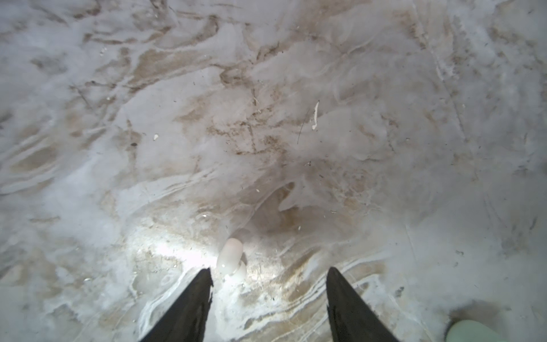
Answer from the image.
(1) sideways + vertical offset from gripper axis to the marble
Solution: Left by 0 millimetres, then up by 57 millimetres.
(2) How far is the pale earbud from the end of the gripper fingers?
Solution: 48 millimetres.
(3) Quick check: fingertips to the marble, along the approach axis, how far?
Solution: 74 millimetres.
